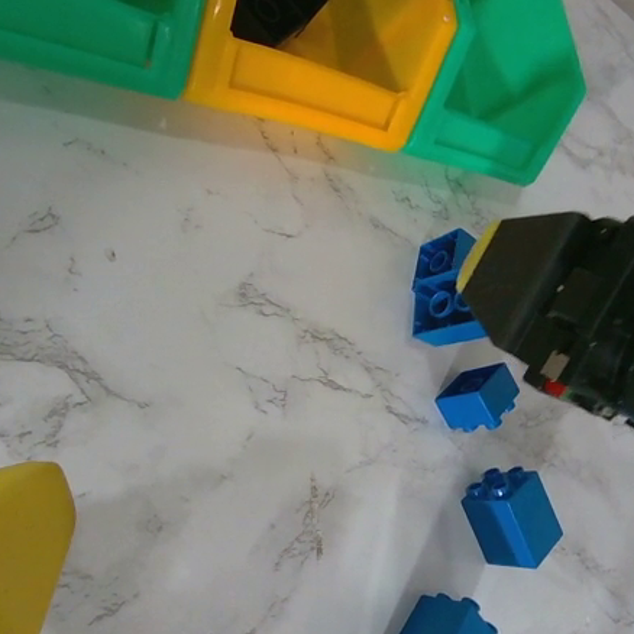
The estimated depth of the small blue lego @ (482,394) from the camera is 11.4 inches.
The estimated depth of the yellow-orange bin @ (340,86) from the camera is 10.2 inches.
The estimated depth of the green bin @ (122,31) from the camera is 7.9 inches.
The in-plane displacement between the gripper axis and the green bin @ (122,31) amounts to 3.4 inches left and 2.5 inches up.
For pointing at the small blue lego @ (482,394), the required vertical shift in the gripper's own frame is down.
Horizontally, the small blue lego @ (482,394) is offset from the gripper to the right.
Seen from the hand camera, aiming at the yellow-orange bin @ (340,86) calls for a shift up.
